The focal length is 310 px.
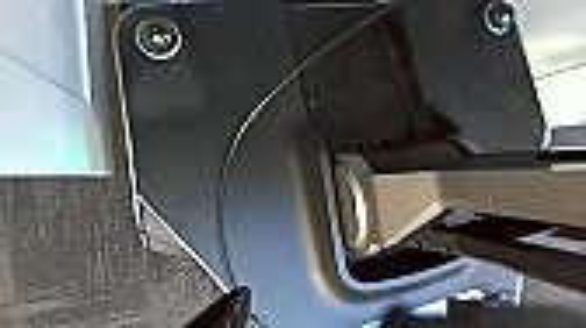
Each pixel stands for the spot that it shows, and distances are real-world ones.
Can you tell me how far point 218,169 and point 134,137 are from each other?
10.3cm

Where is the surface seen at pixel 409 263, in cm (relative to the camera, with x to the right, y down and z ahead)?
(16.9, 12.7, 43.6)

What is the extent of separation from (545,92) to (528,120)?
0.18 m

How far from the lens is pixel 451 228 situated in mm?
263

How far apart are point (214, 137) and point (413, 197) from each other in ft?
0.79

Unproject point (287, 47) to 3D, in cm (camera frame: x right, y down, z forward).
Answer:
(-0.1, -17.4, 43.4)

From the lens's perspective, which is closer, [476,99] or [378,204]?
[378,204]

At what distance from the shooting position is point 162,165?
1.215 ft

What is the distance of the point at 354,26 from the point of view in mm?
514

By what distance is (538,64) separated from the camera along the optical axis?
2.082 ft

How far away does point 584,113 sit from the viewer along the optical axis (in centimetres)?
58.9

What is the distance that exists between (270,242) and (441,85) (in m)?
0.36

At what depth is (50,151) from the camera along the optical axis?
12.74 inches

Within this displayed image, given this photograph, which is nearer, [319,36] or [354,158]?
[354,158]

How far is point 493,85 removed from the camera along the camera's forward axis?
513 mm

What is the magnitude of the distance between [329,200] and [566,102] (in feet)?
1.87

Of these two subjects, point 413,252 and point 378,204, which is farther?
point 413,252

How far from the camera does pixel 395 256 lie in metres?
0.46

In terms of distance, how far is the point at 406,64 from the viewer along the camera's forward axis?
19.56 inches

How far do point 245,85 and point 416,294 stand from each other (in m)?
0.36

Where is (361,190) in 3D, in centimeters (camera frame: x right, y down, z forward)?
(7.6, 1.9, 33.1)
